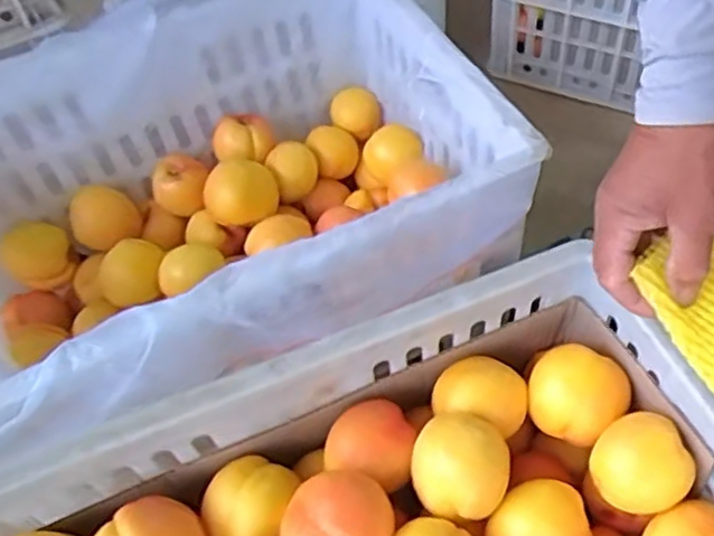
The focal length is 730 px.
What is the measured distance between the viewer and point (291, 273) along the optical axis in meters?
0.539

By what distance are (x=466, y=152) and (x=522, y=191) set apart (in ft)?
0.319

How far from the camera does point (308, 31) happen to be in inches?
31.04

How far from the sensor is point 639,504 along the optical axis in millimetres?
459

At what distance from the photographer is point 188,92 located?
30.59 inches

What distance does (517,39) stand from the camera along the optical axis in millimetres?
1026

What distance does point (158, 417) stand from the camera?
1.572ft

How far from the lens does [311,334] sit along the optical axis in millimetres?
557

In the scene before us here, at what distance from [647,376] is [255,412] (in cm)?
27.5

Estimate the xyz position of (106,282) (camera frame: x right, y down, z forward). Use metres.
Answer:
(-0.239, 0.014, 0.764)

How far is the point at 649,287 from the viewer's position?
38.0 centimetres

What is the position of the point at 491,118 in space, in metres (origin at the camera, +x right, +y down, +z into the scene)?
(0.119, -0.131, 0.623)

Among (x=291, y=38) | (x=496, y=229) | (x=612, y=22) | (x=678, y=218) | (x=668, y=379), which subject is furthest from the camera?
(x=612, y=22)

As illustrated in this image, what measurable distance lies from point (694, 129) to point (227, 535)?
38.3cm

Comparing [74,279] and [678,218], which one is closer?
[678,218]

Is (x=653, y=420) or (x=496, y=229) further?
(x=496, y=229)

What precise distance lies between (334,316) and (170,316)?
11.7 centimetres

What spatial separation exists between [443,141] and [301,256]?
0.267 m

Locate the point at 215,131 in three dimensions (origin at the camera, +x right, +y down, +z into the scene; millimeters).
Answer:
(-146, -146, 814)

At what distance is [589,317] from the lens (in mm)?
554

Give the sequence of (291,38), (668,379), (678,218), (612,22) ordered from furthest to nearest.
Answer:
(612,22) > (291,38) > (668,379) > (678,218)

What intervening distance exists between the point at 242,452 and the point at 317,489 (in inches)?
2.94

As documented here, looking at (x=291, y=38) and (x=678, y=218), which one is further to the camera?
(x=291, y=38)
